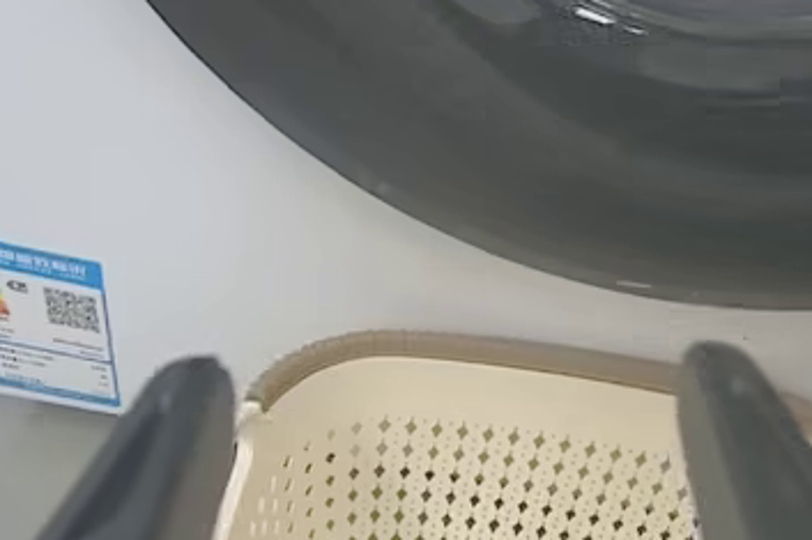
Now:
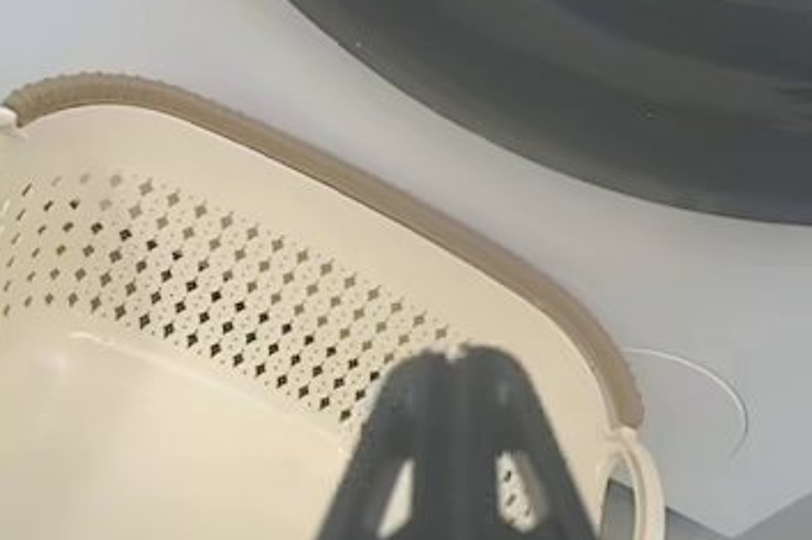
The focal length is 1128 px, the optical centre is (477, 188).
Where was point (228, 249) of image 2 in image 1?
[472, 455]
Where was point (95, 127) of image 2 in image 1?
[327, 388]
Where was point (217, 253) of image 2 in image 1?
[464, 463]
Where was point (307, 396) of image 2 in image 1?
out of view
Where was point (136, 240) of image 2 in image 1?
[391, 472]
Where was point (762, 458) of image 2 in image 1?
out of view
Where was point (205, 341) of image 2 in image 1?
out of view
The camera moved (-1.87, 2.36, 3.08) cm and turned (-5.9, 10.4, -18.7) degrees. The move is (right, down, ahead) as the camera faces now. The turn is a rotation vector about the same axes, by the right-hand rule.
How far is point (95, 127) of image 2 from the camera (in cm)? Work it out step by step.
In image 1: (327, 388)
Lens distortion: small
Without the rotation = (327, 388) rotated by (5.9, -10.4, 18.7) degrees = (77, 184)
Shift in y = 184 - 127 = 57 px
Pixels from centre = 184 - 188 = -4 px
Depth = (focal length × move down - pixels from centre × move ahead) / shift = (1128 × 2.36 - (-4) × 3.08) / 57 = (2662.08 - (-12.32)) / 57 = 2674.4 / 57 = 46.9 cm
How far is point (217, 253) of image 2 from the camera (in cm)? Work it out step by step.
In image 1: (464, 463)
Lens distortion: small
Without the rotation = (464, 463) rotated by (5.9, -10.4, 18.7) degrees = (192, 298)
Shift in y = 298 - 253 = 45 px
Pixels from centre = 298 - 188 = 110 px
Depth = (focal length × move down - pixels from centre × move ahead) / shift = (1128 × 2.36 - 110 × 3.08) / 45 = (2662.08 - 338.8) / 45 = 2323.28 / 45 = 51.6 cm
